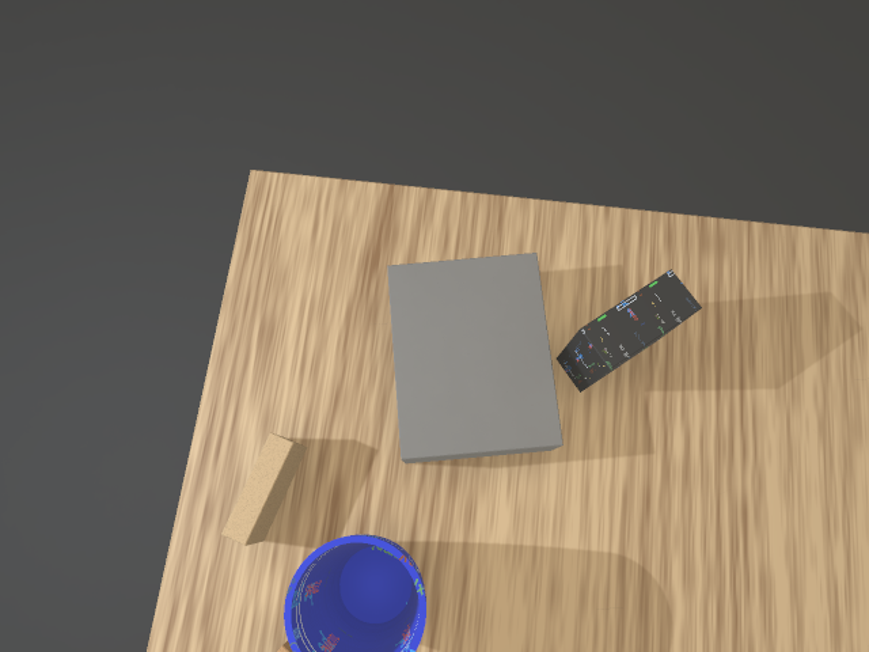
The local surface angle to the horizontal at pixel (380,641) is 84°.
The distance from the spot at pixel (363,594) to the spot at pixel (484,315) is 27 cm.
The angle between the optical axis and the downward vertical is 15°.
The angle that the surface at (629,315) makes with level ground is 0°.
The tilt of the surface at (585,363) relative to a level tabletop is 90°.
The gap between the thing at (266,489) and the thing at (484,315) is 9 cm.
